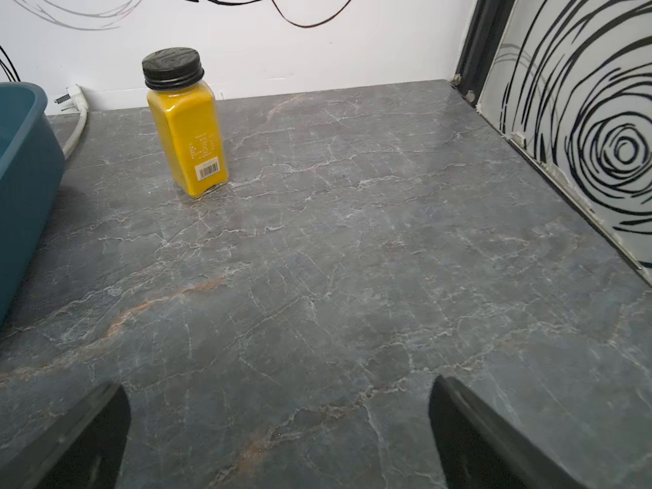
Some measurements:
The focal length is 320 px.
The yellow bottle is located 0.203 metres from the end effector's fingertips.
